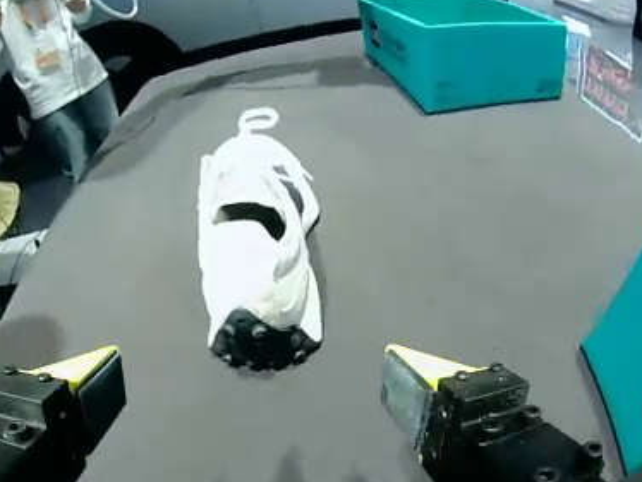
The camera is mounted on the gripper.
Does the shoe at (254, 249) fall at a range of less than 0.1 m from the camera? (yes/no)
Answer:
No.
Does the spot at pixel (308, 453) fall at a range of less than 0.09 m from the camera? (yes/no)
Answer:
No.
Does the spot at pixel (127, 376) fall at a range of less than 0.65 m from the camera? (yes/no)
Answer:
Yes.
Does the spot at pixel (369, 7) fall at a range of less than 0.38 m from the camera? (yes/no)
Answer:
No.
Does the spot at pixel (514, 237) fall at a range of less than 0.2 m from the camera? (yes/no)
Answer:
No.
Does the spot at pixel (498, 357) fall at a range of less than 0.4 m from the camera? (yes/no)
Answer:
Yes.
